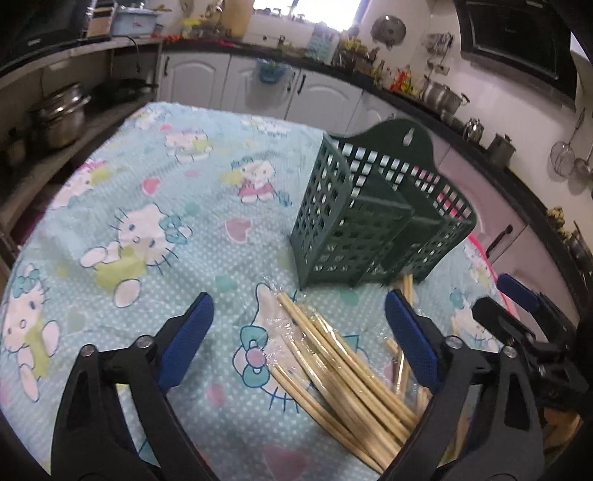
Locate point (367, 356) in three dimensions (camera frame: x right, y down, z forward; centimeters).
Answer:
(6.3, 10.7, 17.6)

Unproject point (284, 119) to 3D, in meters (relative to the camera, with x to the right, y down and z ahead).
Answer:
(-0.073, -0.724, 1.290)

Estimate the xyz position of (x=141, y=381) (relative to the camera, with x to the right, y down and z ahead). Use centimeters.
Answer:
(-4.7, 4.5, 4.7)

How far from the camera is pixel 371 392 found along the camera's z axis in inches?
5.81

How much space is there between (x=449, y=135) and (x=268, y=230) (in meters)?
0.741

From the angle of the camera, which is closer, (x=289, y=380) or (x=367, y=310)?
(x=289, y=380)

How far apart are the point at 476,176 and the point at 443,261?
0.431m

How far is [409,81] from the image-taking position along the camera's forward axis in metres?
1.256

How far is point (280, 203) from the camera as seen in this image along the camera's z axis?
289 mm

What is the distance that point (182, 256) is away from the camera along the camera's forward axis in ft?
0.626

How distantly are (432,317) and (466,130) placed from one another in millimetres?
1054

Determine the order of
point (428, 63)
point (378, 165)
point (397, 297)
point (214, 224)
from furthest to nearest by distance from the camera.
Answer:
point (428, 63) > point (214, 224) > point (378, 165) > point (397, 297)

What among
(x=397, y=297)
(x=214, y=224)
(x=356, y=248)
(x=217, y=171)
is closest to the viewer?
(x=397, y=297)

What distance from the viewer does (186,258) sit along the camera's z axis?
192 millimetres

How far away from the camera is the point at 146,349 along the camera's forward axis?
0.062 m

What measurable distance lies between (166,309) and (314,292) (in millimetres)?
132

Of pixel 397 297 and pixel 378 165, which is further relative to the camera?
pixel 378 165

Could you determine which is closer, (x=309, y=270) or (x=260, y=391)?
(x=260, y=391)

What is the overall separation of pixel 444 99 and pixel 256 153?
3.728 ft

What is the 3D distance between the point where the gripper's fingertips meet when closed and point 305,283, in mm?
80

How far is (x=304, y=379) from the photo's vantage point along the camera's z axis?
15.0 centimetres

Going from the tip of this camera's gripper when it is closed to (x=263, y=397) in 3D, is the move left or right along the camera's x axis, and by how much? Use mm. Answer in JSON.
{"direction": "left", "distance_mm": 23}

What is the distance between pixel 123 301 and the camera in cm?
14.3

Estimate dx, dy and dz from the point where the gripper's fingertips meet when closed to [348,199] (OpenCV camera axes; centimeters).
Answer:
(3.4, -5.9, 1.3)

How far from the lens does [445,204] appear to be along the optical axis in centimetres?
25.6

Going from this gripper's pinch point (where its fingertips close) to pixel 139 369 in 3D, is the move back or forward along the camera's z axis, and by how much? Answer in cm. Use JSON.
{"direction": "back", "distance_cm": 7.9}

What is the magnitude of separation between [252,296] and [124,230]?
0.151 meters
